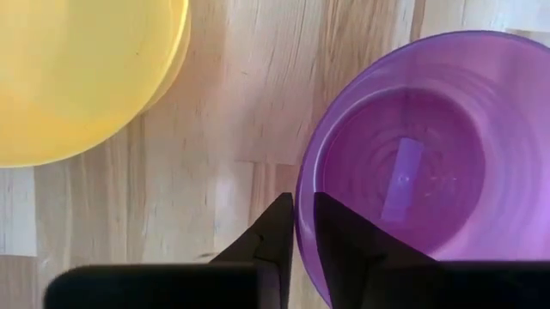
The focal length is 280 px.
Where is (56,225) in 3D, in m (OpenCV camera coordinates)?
(-0.114, 0.036, 0.141)

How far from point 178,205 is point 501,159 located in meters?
0.158

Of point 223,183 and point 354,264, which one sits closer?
point 354,264

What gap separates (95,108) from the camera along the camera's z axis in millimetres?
131

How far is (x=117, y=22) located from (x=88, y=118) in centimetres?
4.7

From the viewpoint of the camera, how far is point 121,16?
12.8 cm

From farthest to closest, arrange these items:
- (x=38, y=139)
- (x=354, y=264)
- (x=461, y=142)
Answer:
1. (x=461, y=142)
2. (x=38, y=139)
3. (x=354, y=264)

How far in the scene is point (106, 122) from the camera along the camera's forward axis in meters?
0.127

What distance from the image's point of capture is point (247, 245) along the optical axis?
0.064 meters

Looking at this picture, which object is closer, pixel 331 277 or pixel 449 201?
pixel 331 277

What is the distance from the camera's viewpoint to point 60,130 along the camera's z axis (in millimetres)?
118

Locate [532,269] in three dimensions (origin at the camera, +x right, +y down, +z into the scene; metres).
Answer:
(0.031, 0.014, 0.034)

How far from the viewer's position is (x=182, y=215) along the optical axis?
0.473 feet

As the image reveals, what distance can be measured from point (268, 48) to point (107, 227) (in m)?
0.123

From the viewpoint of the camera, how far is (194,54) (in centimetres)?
13.3

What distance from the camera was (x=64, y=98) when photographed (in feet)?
0.434

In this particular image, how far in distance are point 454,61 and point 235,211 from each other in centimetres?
12.2

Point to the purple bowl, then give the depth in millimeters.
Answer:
[453, 163], 134 millimeters
